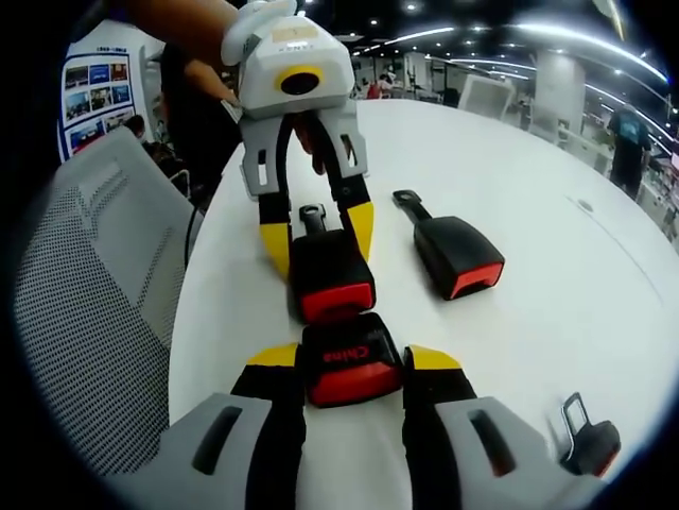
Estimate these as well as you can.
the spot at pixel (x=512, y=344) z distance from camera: 11.4 cm
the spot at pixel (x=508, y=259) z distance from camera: 17.1 cm
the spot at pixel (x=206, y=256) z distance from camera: 22.0 cm
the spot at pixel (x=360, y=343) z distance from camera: 11.0 cm
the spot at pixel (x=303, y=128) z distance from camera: 17.7 cm
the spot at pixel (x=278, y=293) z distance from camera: 17.4 cm
